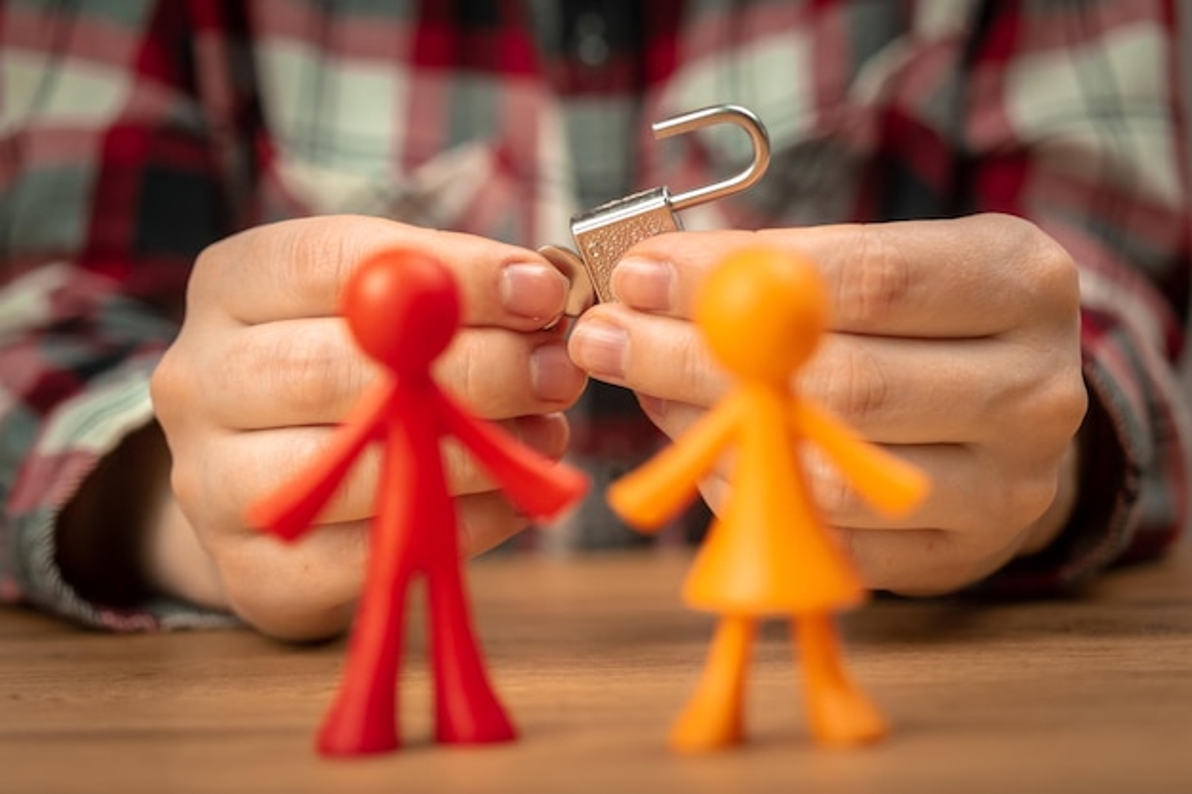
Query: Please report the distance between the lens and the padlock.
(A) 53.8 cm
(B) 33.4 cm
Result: (B)
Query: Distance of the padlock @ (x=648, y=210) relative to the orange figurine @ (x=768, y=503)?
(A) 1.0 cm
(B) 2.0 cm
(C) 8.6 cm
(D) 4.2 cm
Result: (C)
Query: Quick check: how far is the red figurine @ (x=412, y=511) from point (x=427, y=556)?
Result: 0.6 cm
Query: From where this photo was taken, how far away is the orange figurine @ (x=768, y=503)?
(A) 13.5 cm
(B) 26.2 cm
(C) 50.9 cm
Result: (B)
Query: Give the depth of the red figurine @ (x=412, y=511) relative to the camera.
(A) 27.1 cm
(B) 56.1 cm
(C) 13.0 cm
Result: (A)
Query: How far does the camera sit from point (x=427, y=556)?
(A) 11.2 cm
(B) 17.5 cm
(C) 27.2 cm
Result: (C)
